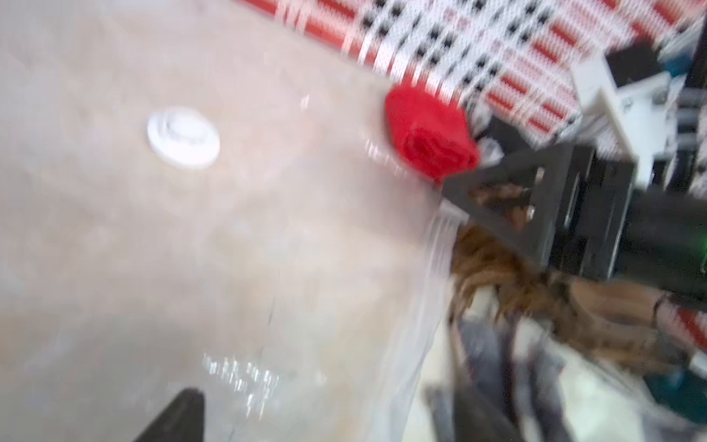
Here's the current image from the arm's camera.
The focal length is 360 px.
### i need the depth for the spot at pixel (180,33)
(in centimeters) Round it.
35 centimeters

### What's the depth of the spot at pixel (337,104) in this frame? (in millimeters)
441 millimeters

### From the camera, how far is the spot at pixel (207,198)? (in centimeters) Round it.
27 centimeters

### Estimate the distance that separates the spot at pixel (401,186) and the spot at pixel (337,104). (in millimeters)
124 millimeters

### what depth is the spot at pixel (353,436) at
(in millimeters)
238 millimeters

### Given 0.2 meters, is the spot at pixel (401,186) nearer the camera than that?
no

